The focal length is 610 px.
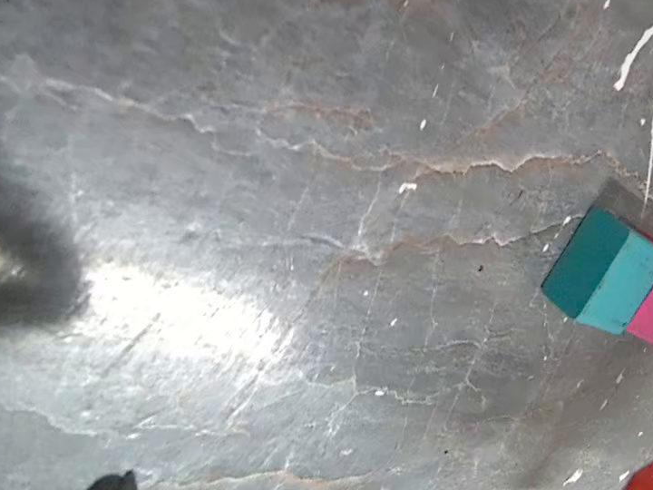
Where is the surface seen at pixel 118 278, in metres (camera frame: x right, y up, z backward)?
(-0.035, -0.005, -0.114)

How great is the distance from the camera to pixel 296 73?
10.8cm

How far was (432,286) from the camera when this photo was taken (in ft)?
0.508

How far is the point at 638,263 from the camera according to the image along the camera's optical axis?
0.171 m

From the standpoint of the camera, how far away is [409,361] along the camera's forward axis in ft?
0.543

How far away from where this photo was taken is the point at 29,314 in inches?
4.34

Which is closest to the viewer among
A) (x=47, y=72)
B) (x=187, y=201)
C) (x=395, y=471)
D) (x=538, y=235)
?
(x=47, y=72)

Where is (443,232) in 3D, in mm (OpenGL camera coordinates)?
(29, 3, -147)

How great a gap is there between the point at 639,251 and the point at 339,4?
0.385ft

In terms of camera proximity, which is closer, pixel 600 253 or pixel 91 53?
pixel 91 53

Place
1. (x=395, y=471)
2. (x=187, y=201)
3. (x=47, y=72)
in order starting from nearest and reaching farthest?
1. (x=47, y=72)
2. (x=187, y=201)
3. (x=395, y=471)

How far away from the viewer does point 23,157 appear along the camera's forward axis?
0.317 feet

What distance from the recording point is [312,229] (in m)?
0.128

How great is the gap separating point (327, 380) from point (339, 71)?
0.241 feet

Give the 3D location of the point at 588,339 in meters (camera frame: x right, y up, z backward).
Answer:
(0.093, -0.031, -0.209)

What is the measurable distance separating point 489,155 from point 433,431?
3.41 inches

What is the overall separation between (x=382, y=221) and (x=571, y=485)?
0.617 ft

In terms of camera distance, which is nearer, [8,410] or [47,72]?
[47,72]

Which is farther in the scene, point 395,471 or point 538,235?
point 395,471

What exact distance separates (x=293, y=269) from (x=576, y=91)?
0.081m

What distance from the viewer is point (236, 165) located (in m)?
0.113

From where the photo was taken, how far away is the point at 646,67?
5.95 inches
